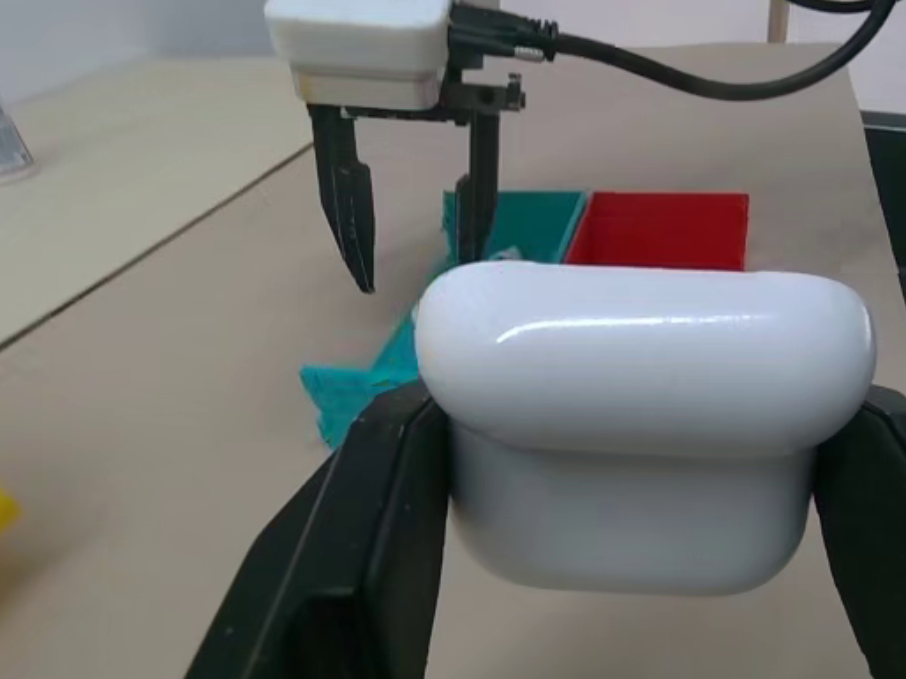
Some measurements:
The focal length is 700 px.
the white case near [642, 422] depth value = 0.074m.
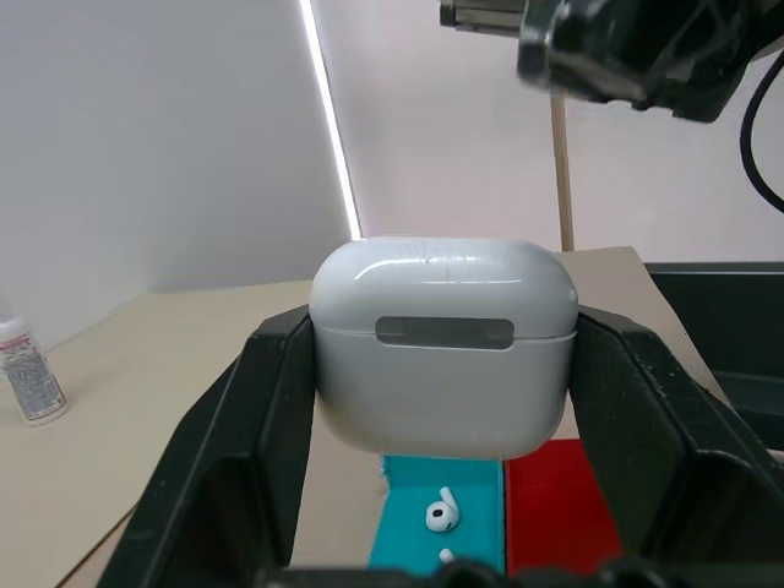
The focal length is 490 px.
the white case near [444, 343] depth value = 0.086m.
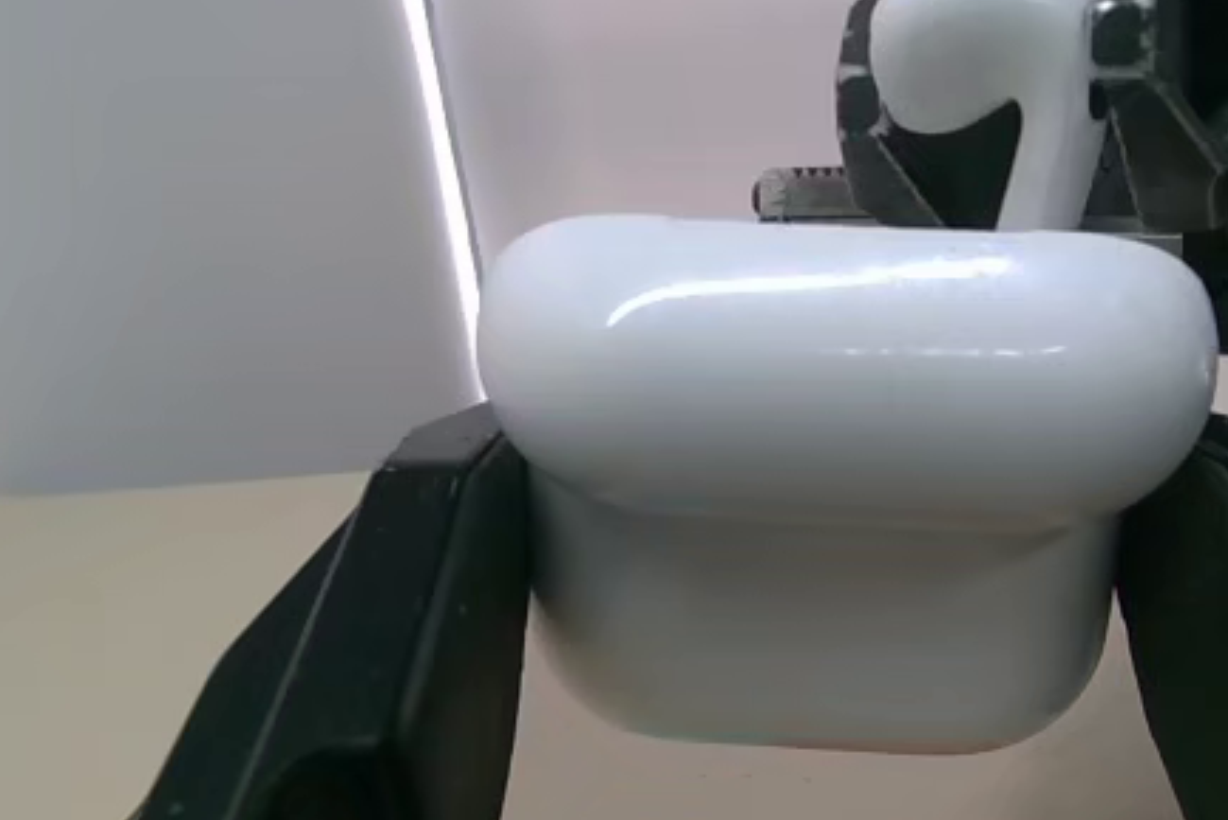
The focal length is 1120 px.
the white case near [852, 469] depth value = 0.076m.
